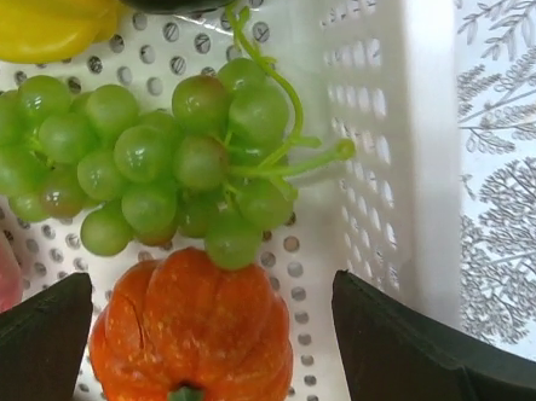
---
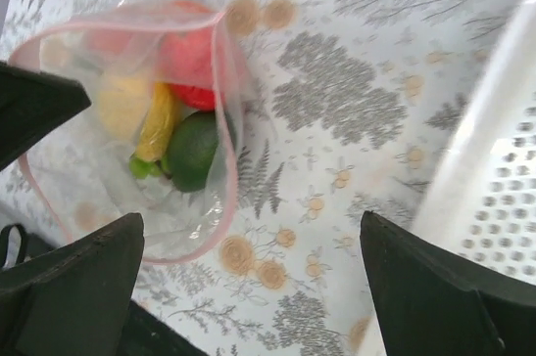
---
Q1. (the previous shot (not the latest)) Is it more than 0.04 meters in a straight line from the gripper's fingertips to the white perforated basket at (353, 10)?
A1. Yep.

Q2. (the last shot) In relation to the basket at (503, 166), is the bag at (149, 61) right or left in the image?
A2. left

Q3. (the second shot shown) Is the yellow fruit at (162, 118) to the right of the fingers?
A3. Nope.

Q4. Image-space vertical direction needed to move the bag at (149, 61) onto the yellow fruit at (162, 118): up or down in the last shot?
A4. down

